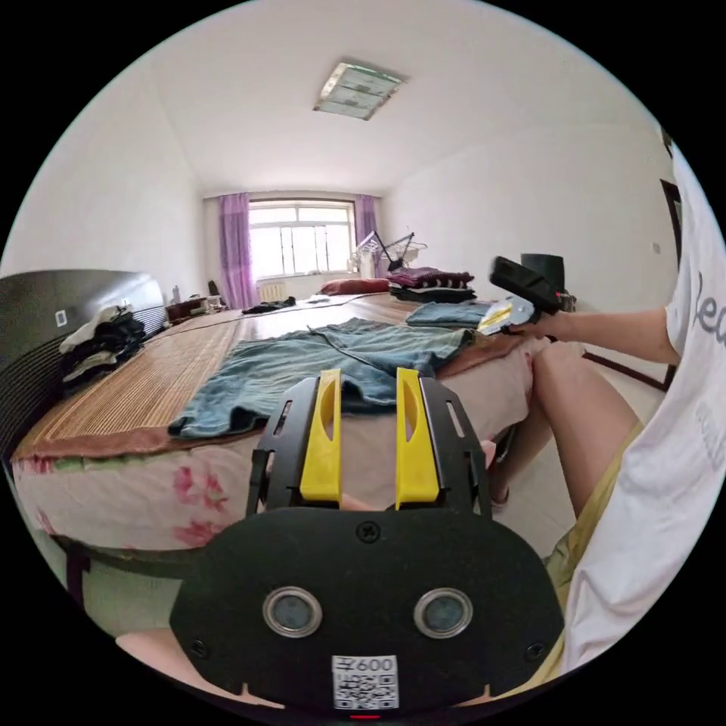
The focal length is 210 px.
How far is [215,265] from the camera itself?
519.3cm

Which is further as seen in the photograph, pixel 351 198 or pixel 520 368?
pixel 351 198

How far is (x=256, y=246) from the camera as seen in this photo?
587.9 cm

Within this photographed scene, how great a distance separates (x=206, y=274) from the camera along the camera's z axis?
5118 millimetres

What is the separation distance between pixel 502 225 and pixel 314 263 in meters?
6.046

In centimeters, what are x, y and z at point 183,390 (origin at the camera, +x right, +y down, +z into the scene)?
(-58.5, 6.1, 52.9)

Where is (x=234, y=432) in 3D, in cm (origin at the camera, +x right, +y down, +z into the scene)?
(-26.2, 12.0, 36.3)

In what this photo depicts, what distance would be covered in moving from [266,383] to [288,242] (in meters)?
7.766

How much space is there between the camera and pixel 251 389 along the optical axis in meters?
0.496

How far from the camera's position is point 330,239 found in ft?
22.977

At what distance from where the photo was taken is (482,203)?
365.5cm

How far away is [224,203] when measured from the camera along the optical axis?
15.150ft

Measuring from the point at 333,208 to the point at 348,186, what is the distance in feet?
3.428

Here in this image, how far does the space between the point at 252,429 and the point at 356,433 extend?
210mm

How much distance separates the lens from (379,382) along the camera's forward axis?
0.535m

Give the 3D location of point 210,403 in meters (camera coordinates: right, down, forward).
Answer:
(-0.389, 0.080, 0.444)

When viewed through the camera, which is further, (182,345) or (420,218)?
(420,218)

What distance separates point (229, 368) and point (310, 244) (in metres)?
7.781

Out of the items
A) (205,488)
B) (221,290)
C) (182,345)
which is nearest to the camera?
(205,488)

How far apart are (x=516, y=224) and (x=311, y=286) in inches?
251.99

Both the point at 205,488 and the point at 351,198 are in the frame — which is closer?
the point at 205,488

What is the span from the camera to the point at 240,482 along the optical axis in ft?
0.947

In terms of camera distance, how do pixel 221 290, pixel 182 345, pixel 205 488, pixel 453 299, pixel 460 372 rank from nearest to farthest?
pixel 205 488, pixel 460 372, pixel 182 345, pixel 453 299, pixel 221 290
